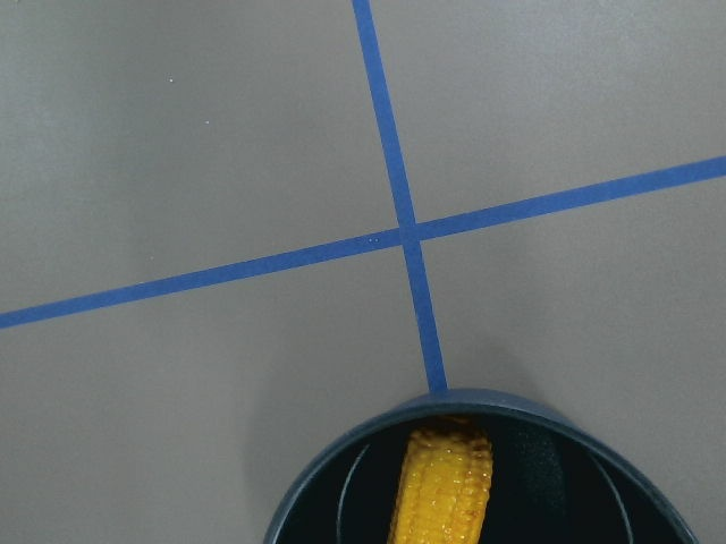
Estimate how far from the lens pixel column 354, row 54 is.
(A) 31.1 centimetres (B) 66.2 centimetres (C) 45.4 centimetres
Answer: A
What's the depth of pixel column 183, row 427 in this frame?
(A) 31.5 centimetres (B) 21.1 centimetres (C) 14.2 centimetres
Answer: A
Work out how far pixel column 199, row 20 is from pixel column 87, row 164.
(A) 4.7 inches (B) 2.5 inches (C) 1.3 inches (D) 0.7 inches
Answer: A
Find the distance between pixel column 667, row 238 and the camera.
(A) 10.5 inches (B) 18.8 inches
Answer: A
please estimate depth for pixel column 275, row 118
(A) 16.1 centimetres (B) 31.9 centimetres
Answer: B
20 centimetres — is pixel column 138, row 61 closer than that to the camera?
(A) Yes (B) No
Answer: B
